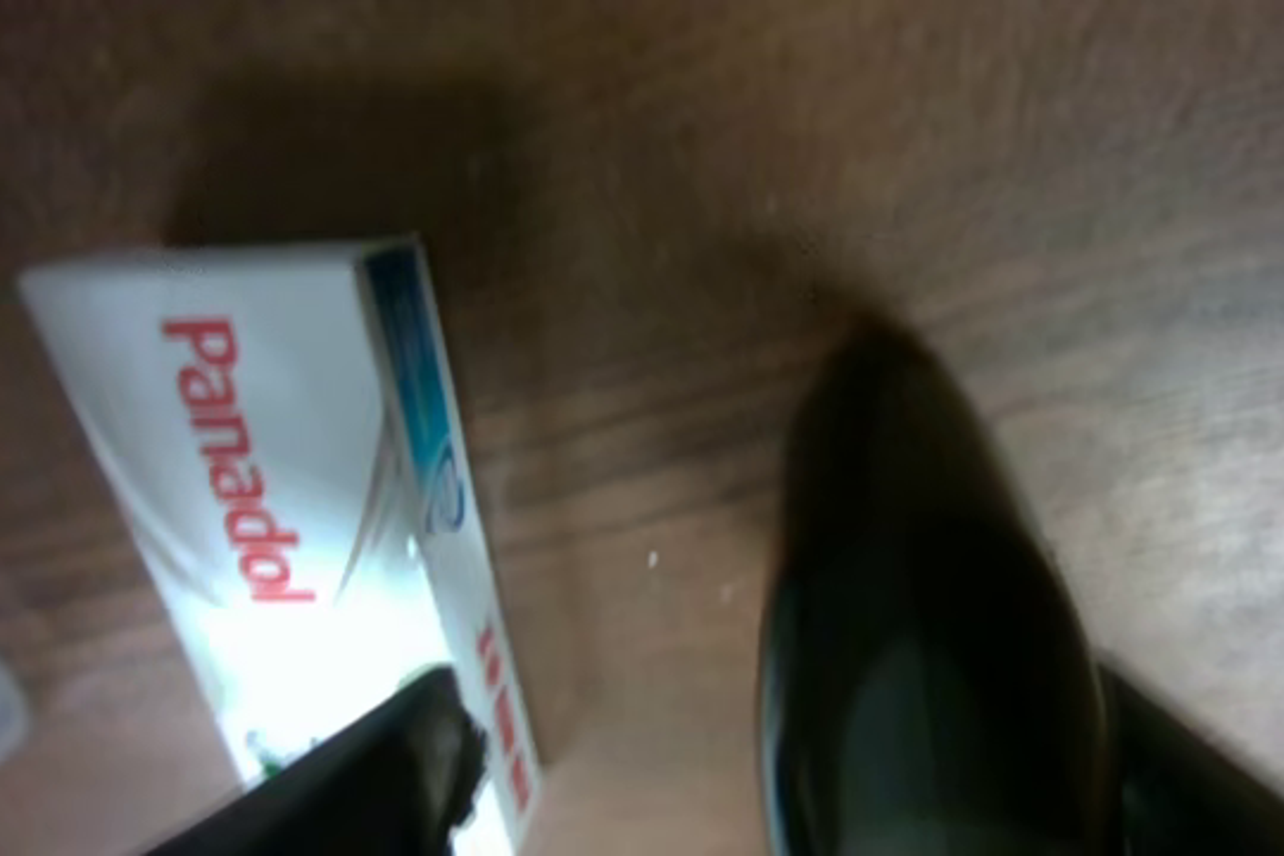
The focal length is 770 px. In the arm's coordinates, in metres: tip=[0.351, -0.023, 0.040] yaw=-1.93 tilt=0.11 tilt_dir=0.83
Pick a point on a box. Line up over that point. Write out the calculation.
Box: pixel (253, 369)
Where the gripper would land: (762, 514)
Offset right in the picture: about -0.073 m
Offset up in the picture: about 0.032 m
Picture right, in the arm's axes = (cos(yaw), sin(yaw)) = (cos(-1.93), sin(-1.93)) = (-0.352, -0.936)
Picture up, in the arm's axes = (-sin(yaw), cos(yaw)) = (0.936, -0.352)
Move = offset right * picture right + offset up * picture up = -0.073 * (-0.352, -0.936) + 0.032 * (0.936, -0.352) = (0.056, 0.057) m
New position = tip + move = (0.351, -0.023) + (0.056, 0.057) = (0.407, 0.034) m
Distance to move = sqrt(0.056^2 + 0.057^2) = 0.080 m
Lined up before moving (within 0.02 m)? 0.080 >= 0.02, so no
